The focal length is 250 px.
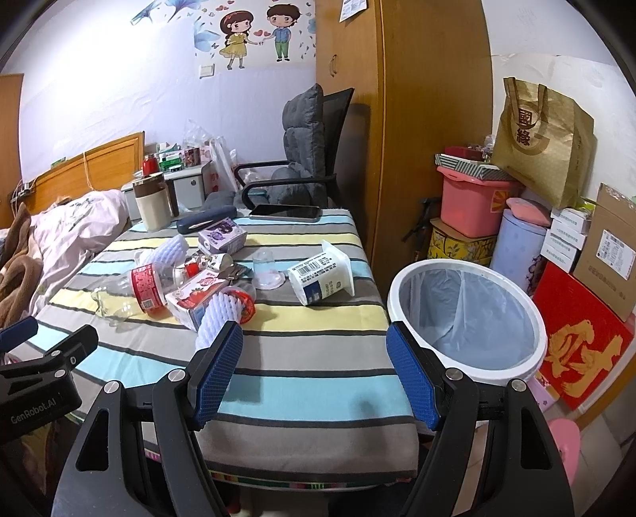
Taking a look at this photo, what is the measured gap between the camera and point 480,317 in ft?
1.113

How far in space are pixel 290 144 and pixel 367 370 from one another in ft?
2.691

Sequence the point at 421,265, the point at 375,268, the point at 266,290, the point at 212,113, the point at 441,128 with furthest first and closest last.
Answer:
the point at 212,113 > the point at 375,268 > the point at 441,128 > the point at 421,265 > the point at 266,290

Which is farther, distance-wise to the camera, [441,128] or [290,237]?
[441,128]

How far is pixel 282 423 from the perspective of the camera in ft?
0.515

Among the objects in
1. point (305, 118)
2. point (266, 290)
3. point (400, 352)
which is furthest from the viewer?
point (305, 118)

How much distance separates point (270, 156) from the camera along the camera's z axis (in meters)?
1.294

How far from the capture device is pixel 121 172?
1.015 metres

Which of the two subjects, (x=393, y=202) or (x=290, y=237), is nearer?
(x=290, y=237)

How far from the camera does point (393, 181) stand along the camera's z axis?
72.3 centimetres

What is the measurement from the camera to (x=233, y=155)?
1.139 m

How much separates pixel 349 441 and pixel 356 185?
0.833 metres

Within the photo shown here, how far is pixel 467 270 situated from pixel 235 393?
1.231 feet

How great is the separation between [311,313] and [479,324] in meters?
0.298

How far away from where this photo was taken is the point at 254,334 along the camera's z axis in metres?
0.242

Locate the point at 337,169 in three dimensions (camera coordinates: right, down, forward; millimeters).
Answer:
(111, -402, 993)

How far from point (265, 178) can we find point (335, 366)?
125.1 cm

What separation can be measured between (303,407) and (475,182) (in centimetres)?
69.8

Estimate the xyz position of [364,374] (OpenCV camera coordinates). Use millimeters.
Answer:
(47, 98, 197)

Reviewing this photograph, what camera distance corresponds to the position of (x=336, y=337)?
23.8cm

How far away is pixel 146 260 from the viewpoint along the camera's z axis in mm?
293

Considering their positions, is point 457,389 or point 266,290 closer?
point 457,389

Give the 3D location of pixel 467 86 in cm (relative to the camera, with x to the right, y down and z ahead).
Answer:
(56.7, -64.1, 57.5)
